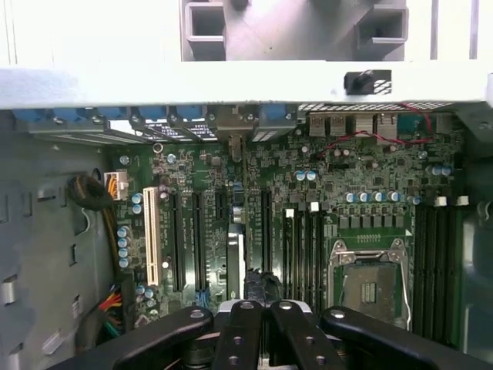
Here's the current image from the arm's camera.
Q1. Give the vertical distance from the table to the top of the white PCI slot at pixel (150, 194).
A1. around 1.9 cm

